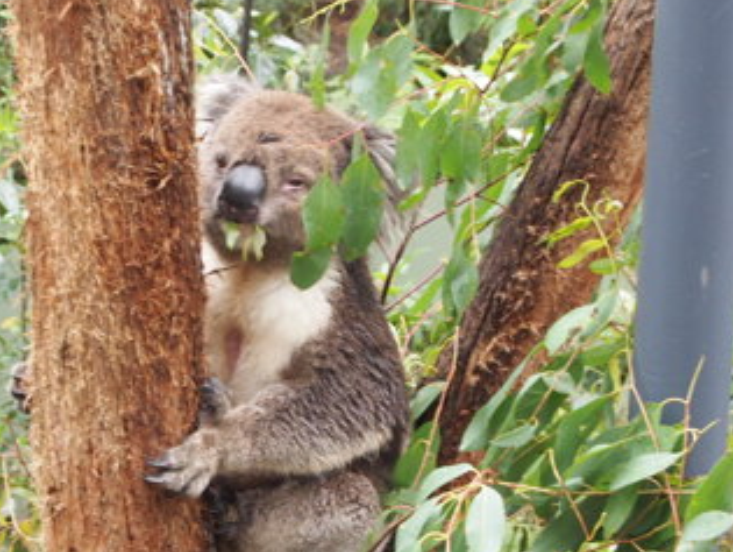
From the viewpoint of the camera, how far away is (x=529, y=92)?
1.78 meters

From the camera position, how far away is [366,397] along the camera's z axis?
2.04 metres

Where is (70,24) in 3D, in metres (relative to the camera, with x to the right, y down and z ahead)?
(-0.29, -0.25, 1.46)

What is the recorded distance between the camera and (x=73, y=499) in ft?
5.25

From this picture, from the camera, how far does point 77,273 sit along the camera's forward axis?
1.53m

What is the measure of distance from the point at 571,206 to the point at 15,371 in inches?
33.0

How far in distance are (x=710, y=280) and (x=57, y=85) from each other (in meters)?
0.65

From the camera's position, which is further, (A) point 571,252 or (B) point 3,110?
(B) point 3,110

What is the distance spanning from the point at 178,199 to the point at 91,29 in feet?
0.65

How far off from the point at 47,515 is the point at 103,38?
53cm

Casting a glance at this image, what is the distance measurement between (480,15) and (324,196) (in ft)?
1.14

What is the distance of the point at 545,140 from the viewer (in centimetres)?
183

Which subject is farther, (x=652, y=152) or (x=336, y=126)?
(x=336, y=126)

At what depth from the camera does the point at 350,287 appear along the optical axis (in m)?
2.12

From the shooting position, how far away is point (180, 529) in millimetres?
1653

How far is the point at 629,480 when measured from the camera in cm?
131

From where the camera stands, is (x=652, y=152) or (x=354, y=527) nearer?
(x=652, y=152)

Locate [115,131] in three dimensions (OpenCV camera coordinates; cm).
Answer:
(-25, -14, 149)

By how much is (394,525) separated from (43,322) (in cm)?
49

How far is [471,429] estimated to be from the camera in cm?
164

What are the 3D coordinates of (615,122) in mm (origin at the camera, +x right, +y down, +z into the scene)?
(281, -174, 1744)

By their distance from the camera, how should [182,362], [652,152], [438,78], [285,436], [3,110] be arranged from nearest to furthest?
[652,152]
[182,362]
[285,436]
[438,78]
[3,110]

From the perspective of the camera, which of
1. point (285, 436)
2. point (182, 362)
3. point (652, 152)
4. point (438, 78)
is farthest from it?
point (438, 78)
